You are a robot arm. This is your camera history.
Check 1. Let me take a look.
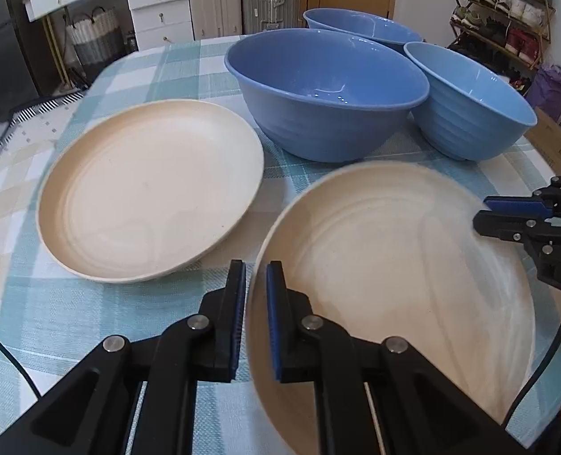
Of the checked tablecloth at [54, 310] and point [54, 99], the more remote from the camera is point [54, 99].
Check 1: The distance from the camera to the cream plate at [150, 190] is 23cm.
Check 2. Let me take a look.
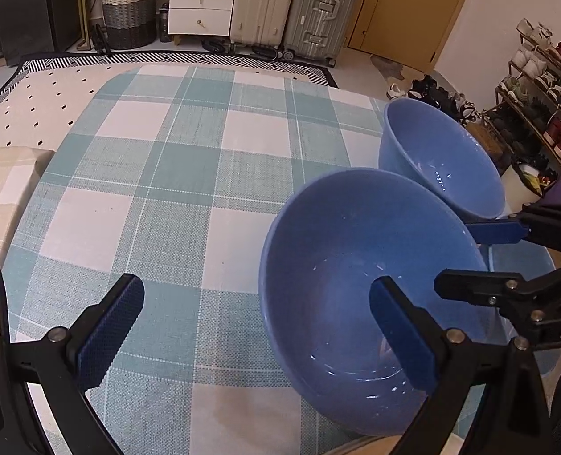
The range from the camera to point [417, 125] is 33cm.
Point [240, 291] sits 24cm from the camera.
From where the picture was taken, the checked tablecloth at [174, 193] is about 27cm away.
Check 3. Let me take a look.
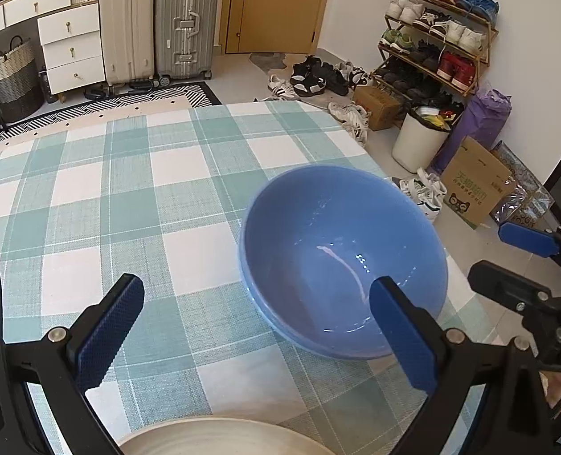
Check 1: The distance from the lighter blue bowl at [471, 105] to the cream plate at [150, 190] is 32cm.
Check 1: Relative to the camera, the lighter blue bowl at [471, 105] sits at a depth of 20cm.
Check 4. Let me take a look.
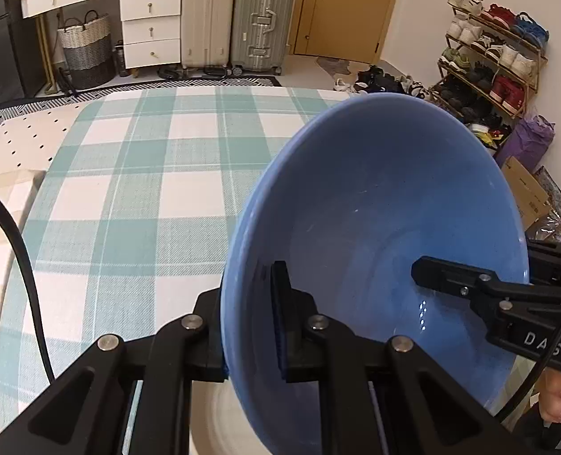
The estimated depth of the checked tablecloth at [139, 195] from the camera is 37cm.
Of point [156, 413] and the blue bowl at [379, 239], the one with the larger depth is the blue bowl at [379, 239].
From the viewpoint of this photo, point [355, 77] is 223cm away.
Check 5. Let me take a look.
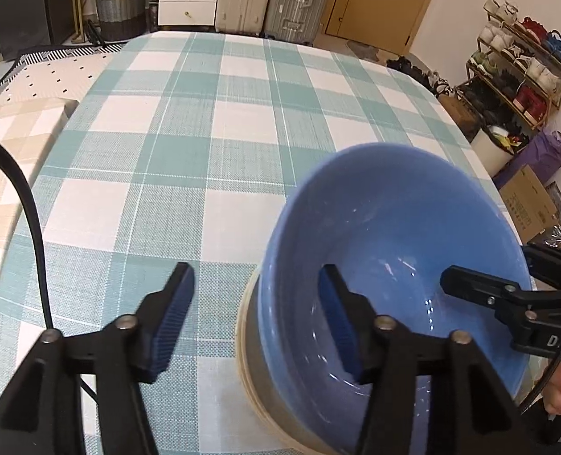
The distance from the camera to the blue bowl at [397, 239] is 20cm.
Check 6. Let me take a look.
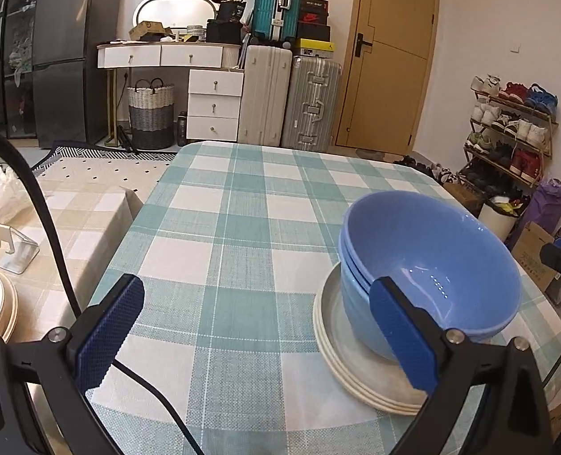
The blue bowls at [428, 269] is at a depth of 30cm.
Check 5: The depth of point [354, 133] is 41cm.
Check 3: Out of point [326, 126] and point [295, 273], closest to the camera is point [295, 273].
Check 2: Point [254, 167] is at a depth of 32cm.
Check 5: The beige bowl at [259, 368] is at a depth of 18cm.
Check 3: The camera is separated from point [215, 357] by 25cm.
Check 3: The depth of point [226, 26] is 197cm.
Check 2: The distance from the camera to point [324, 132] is 39cm.
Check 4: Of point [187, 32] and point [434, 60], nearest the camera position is point [187, 32].
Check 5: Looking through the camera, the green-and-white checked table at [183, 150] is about 31cm away.
